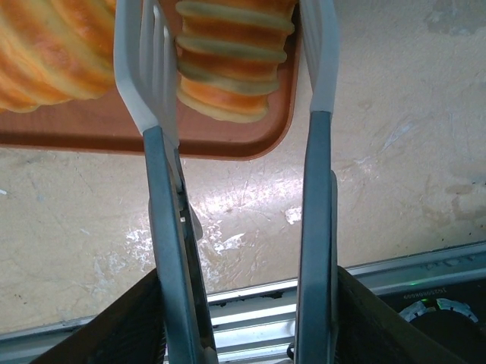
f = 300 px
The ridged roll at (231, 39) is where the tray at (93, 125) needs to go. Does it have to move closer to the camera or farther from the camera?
closer
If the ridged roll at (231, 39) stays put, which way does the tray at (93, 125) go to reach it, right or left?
right
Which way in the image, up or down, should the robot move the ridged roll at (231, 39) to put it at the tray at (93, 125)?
down
